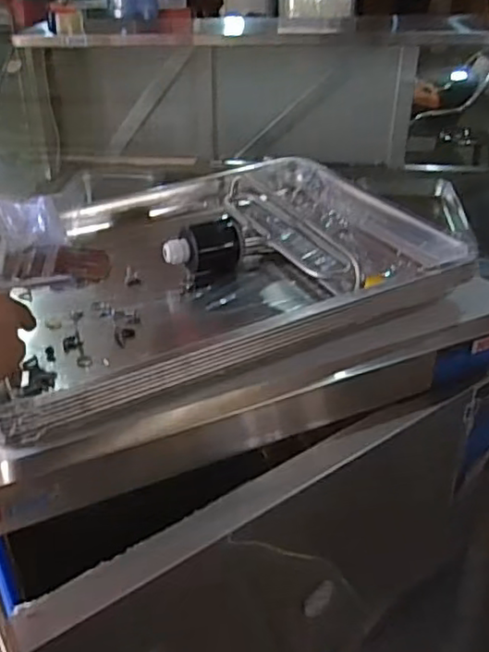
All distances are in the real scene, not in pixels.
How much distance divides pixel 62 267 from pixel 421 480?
95.5 centimetres

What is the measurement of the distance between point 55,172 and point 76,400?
173.0 centimetres

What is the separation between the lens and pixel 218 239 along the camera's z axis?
766 millimetres

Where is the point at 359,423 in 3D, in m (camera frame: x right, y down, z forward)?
(0.130, 0.109, 0.747)

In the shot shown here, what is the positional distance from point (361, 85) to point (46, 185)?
3.679ft

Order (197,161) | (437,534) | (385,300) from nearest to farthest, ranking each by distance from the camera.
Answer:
(385,300), (437,534), (197,161)

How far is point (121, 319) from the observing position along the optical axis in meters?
0.713

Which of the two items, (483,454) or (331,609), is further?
(331,609)

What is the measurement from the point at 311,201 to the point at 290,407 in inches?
14.95

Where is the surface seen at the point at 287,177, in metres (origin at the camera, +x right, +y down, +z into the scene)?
(0.069, -0.237, 0.998)

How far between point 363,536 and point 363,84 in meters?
1.422

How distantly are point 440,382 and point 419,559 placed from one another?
823mm

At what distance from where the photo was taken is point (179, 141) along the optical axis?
2.133 metres

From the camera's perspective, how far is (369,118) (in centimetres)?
212.7

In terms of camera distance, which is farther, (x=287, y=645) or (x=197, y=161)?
(x=197, y=161)

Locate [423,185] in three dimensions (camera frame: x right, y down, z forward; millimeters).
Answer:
(621, -492, 2205)

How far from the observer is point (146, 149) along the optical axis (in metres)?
2.177

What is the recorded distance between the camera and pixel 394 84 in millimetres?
2009

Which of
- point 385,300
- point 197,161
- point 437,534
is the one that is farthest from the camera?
point 197,161

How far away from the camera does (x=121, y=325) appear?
0.701 metres

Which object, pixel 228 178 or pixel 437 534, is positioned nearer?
pixel 228 178

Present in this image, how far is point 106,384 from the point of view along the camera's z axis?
0.575 meters

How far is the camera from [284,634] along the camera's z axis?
1512 mm
